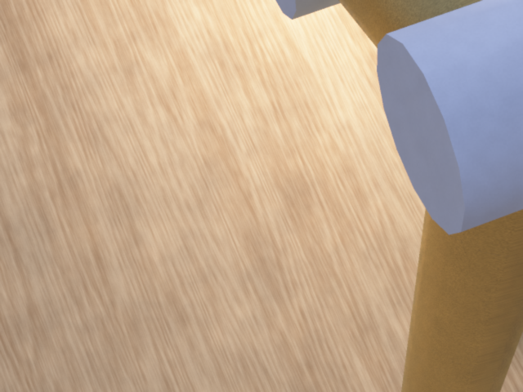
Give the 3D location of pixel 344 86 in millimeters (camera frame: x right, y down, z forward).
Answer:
(86, -114, 1172)

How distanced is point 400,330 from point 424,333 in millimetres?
491

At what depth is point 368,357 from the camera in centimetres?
108.6

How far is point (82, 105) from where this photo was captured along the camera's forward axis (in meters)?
1.165

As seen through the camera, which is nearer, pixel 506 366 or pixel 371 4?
pixel 371 4

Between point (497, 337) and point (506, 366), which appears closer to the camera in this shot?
point (497, 337)

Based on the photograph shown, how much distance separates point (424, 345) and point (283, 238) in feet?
1.667

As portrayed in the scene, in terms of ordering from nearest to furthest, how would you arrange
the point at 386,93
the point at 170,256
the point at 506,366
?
the point at 386,93, the point at 506,366, the point at 170,256

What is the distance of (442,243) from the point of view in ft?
1.660

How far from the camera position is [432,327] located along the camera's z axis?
1.926 feet

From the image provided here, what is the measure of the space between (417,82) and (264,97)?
2.525 feet

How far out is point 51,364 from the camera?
1084mm

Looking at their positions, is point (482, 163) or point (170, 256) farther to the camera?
point (170, 256)

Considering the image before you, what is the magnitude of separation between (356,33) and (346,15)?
22 mm

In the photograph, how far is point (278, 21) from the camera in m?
1.195

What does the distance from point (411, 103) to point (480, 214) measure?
49mm

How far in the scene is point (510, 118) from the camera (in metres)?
0.392

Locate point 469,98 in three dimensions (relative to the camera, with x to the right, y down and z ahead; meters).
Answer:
(0.072, -0.034, 0.390)

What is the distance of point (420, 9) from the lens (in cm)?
44.4

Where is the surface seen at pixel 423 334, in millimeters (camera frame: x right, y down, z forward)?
(87, 75, 611)

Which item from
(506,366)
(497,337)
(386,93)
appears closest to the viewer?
(386,93)

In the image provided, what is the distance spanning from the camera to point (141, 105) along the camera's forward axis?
3.824ft

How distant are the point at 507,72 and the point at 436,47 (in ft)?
0.087
